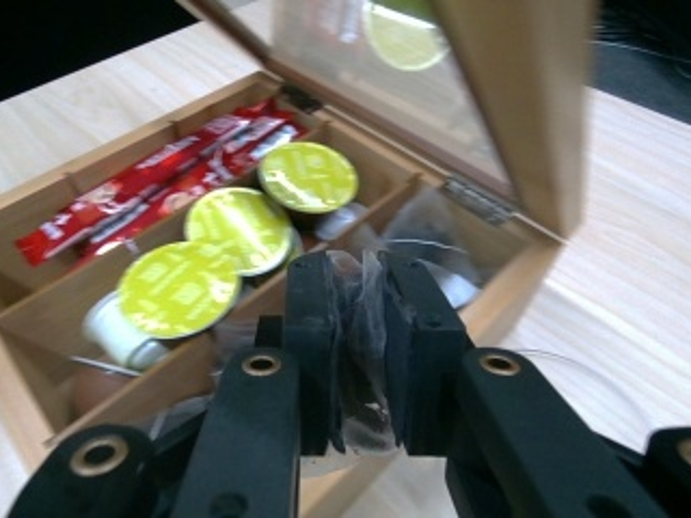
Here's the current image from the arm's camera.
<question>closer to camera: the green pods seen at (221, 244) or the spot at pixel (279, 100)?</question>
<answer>The green pods seen at (221, 244)</answer>
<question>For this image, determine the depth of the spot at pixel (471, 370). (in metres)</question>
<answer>0.069 metres</answer>
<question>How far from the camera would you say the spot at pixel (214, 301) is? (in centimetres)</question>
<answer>19.4 centimetres</answer>
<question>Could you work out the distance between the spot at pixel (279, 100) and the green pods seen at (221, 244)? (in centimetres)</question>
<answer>12.6 centimetres</answer>
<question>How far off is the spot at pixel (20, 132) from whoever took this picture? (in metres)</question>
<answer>0.393 metres</answer>
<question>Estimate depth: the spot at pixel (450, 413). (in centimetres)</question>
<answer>7.7 centimetres</answer>
